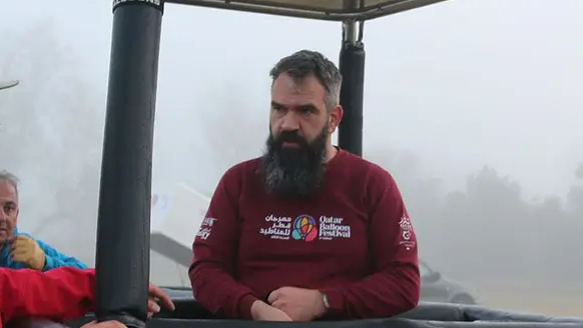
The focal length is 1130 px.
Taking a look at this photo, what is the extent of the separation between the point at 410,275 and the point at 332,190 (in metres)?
0.28

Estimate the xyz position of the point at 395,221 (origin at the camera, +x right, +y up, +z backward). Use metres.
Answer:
(0.24, -0.14, -2.66)

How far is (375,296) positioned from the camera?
2.48m

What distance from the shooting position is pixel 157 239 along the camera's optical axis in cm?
1060

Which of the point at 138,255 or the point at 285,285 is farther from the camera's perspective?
the point at 285,285

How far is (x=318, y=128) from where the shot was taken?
2712 mm

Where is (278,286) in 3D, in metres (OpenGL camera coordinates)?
(-0.03, -0.28, -2.60)

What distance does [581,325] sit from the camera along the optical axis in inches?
91.9

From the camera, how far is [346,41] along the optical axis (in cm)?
348

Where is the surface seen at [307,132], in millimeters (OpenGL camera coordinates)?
(37, 75, -2697)

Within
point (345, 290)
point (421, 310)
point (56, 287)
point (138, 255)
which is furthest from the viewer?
point (421, 310)

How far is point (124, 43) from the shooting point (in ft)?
5.53

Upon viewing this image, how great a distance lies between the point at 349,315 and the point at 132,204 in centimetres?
93

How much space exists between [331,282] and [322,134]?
0.37 m

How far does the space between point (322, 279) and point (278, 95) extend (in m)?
0.47

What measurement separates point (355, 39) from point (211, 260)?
3.48 feet

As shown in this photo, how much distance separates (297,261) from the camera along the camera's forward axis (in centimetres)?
263

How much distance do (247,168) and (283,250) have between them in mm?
265

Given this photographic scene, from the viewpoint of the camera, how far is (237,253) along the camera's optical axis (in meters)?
2.72

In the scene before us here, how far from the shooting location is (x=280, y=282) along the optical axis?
2.60m

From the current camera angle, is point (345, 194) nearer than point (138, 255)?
No

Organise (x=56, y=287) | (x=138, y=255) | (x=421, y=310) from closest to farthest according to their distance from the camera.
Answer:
1. (x=138, y=255)
2. (x=56, y=287)
3. (x=421, y=310)

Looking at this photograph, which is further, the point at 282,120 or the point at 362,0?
the point at 362,0
